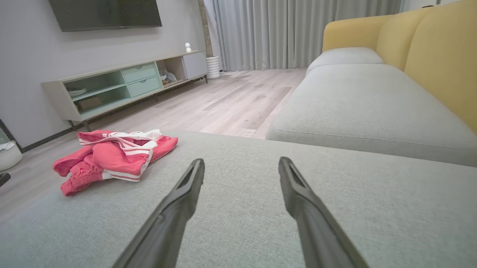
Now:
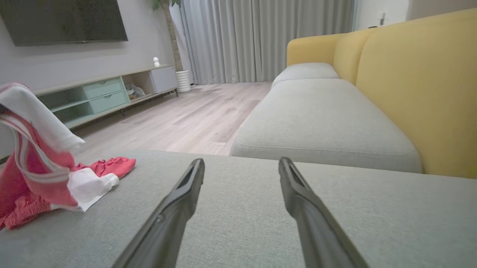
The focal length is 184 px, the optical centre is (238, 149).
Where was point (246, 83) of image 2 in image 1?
[277, 69]
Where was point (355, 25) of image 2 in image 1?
[404, 5]
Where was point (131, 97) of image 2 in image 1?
[164, 83]
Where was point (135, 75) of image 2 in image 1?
[168, 60]
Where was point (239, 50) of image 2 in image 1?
[271, 34]
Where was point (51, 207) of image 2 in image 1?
[103, 177]
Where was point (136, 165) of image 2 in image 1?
[178, 144]
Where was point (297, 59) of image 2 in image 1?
[334, 44]
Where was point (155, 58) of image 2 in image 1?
[186, 43]
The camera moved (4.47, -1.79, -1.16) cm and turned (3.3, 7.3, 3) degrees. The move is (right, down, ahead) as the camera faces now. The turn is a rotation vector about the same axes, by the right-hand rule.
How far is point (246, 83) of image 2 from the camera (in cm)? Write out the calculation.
Same point in image 1: (277, 69)
Lens distortion: small
Corrected for the turn = (277, 69) rotated by (-3.3, -7.3, -3) degrees = (249, 81)
Disparity in x = 249 − 246 = 3 px, too small to triangulate
Depth by eye ≈ 358.1 cm
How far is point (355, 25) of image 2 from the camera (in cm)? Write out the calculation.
Same point in image 1: (404, 5)
Lens distortion: too large to triangulate
Depth by eye ≈ 260.1 cm
